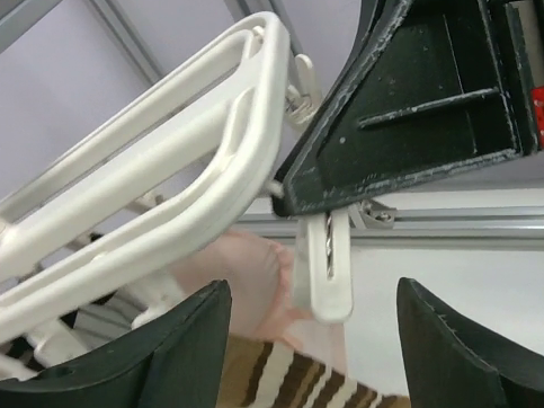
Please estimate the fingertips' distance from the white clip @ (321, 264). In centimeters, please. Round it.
Approximately 1 centimeter.

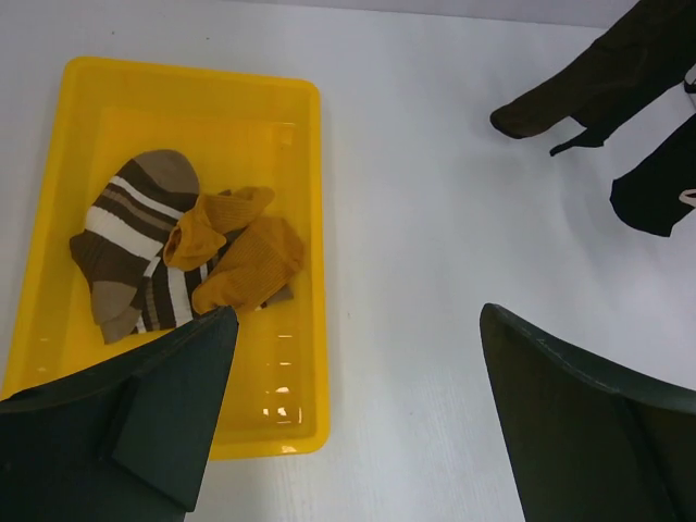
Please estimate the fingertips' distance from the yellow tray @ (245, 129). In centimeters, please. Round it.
Approximately 41 centimeters.

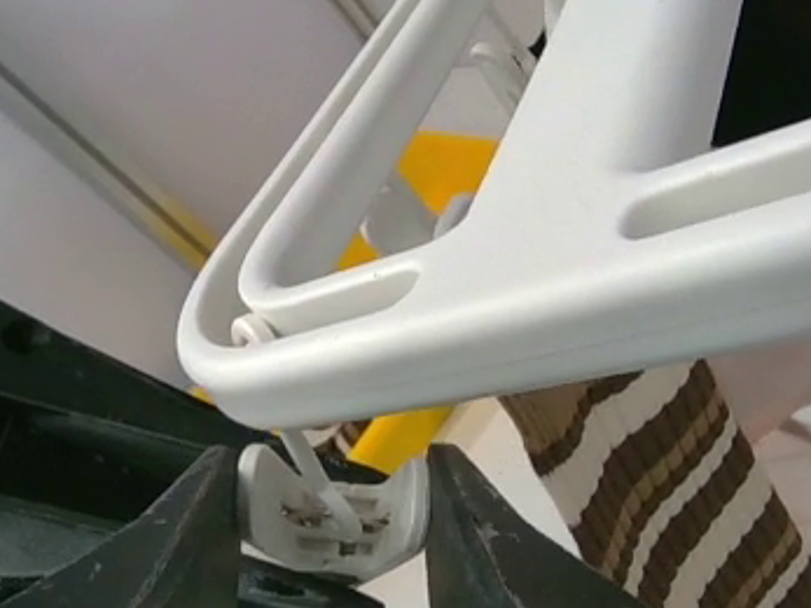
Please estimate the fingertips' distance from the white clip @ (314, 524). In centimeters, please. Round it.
Approximately 1 centimeter.

